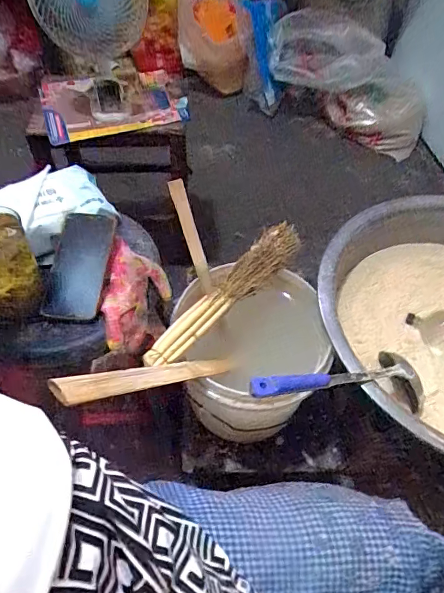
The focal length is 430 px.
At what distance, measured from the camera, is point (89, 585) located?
0.570 ft

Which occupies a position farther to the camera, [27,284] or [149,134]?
[149,134]

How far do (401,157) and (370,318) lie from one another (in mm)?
1068

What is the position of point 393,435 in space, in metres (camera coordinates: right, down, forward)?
(0.307, 0.249, 0.769)

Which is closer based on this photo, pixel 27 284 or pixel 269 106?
pixel 27 284

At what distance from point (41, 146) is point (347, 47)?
1.243 m

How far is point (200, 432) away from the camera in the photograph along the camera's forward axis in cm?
79.4

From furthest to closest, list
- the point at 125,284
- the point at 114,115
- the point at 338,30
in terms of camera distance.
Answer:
the point at 338,30, the point at 114,115, the point at 125,284

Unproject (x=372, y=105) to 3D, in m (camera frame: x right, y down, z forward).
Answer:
(0.577, -0.734, 1.645)

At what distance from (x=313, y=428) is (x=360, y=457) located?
0.338 feet

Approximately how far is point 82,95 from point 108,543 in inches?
40.60

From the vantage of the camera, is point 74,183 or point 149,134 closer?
point 74,183

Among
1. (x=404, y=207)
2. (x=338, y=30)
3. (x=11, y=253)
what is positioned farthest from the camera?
(x=338, y=30)

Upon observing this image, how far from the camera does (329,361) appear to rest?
2.147 feet

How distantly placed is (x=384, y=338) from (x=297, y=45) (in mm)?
1254

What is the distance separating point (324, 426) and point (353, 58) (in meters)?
1.466

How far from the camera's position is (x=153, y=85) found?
1.042 m

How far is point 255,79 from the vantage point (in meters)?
1.563

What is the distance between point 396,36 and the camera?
1.605 m

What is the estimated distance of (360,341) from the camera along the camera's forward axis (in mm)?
756

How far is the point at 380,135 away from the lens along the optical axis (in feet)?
5.290

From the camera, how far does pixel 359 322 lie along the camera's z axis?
2.542 feet

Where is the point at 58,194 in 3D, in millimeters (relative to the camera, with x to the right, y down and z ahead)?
(-240, -150, 629)
